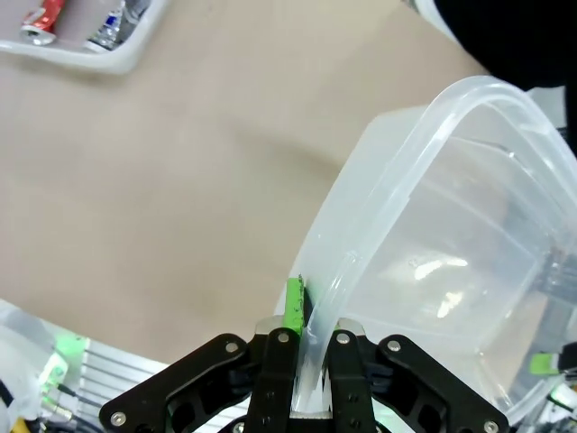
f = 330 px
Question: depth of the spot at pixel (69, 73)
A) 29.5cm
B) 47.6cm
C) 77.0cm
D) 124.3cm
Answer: A)

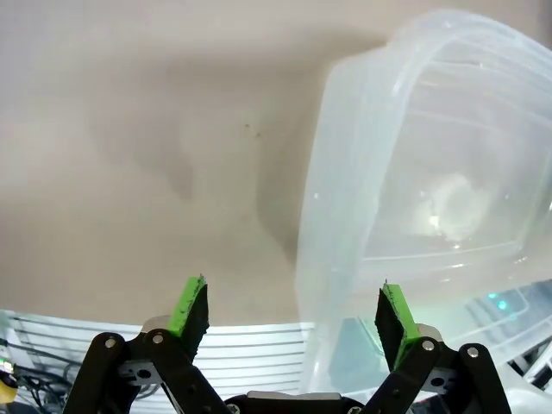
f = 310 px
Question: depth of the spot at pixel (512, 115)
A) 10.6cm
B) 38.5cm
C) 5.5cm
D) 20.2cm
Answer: D)

